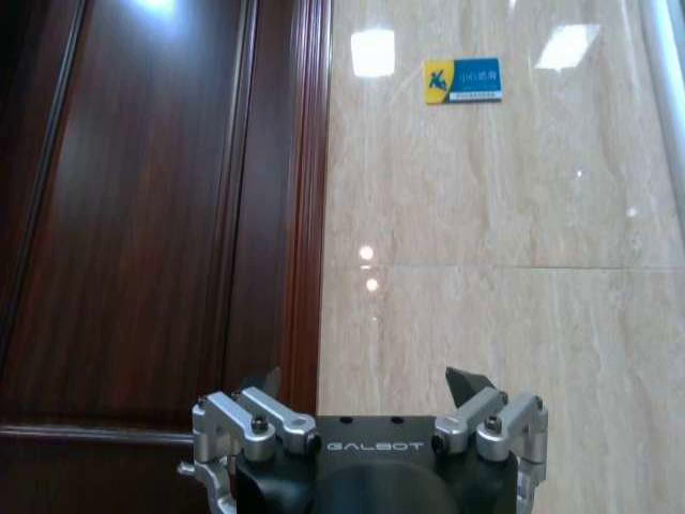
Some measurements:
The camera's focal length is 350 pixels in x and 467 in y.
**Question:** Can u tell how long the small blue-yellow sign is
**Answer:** 5.0 inches.

